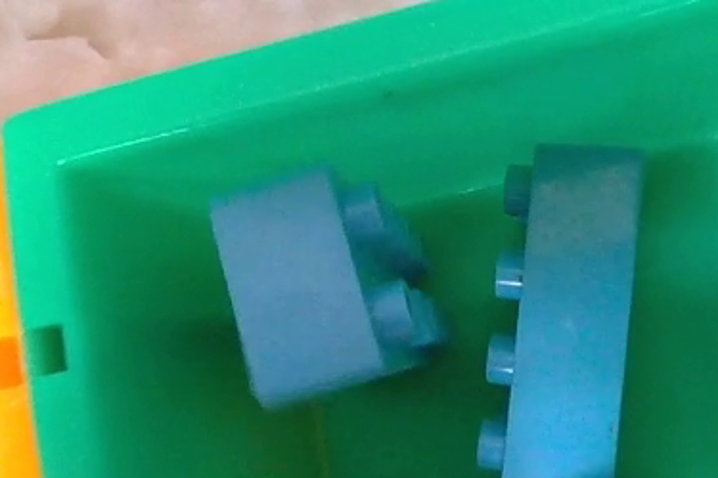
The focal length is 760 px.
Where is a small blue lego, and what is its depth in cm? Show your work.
Position in the image: (550, 450)
Opposite edges: (516, 322), (627, 333)
Size in pixels = √((627 − 516)² + (333 − 322)²) = 112 px
Physical size ≈ 2.0 cm
Distance = focal length × physical size ÷ size in pixels = 760 × 2.0 ÷ 112 = 13.6 cm
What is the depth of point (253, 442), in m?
0.155
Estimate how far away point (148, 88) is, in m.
0.125
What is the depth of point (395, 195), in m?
0.168
